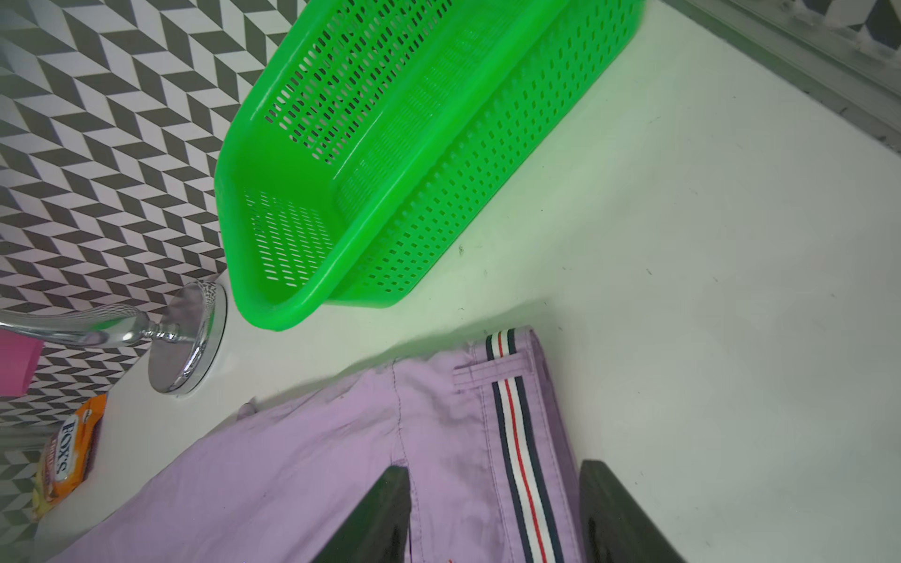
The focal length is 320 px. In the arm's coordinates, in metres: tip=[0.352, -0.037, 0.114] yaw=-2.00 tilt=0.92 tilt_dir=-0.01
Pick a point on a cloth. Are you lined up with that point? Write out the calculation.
Cloth: pixel (455, 415)
Spot straight below the gripper: (550, 445)
Gap right in the picture ~ -0.061 m
Gap up in the picture ~ 0.014 m
Picture right, in the arm's axes = (cos(yaw), sin(yaw)) = (cos(-2.00), sin(-2.00)) = (-0.416, -0.909)
Picture up, in the arm's axes = (-sin(yaw), cos(yaw)) = (0.909, -0.416)
Move = gap right * picture right + gap up * picture up = -0.061 * (-0.416, -0.909) + 0.014 * (0.909, -0.416) = (0.038, 0.050) m
Target = tip + move = (0.352, -0.037) + (0.038, 0.050) = (0.390, 0.013) m
Distance to move = sqrt(0.038**2 + 0.050**2) = 0.063 m
Lined up (within 0.02 m)? 0.063 >= 0.02, so no
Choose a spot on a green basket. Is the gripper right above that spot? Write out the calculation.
Green basket: pixel (405, 98)
Spot straight below the gripper: (550, 445)
Gap right in the picture ~ -0.127 m
Gap up in the picture ~ 0.307 m
Picture right, in the arm's axes = (cos(yaw), sin(yaw)) = (cos(-2.00), sin(-2.00)) = (-0.416, -0.909)
Picture up, in the arm's axes = (-sin(yaw), cos(yaw)) = (0.909, -0.416)
Move = gap right * picture right + gap up * picture up = -0.127 * (-0.416, -0.909) + 0.307 * (0.909, -0.416) = (0.332, -0.012) m
Target = tip + move = (0.352, -0.037) + (0.332, -0.012) = (0.684, -0.049) m
Distance to move = sqrt(0.332**2 + (-0.012)**2) = 0.332 m
Lined up (within 0.02 m)? 0.332 >= 0.02, so no
